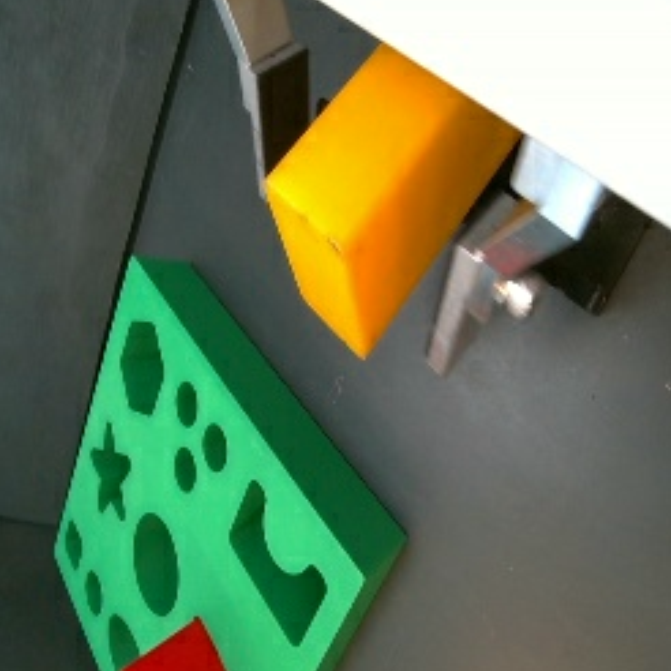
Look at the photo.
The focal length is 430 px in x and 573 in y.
**From where this photo was taken, how far away is the surface at 606,492 (centimetres)?**
That's 18.8 cm.

**Find the depth of the surface at 604,484. [centimetres]**
Maybe 18.9 cm.

**Determine the additional camera distance of the surface at 113,115 over the surface at 178,350. [centimetres]**
7.1 cm farther.

**Taking 10 cm as the threshold, is the surface at 454,582 beyond it from the camera? Answer yes or no.**
Yes

**The surface at 546,454 — depth (centimetres)?**
The surface at 546,454 sits about 20.2 cm away.

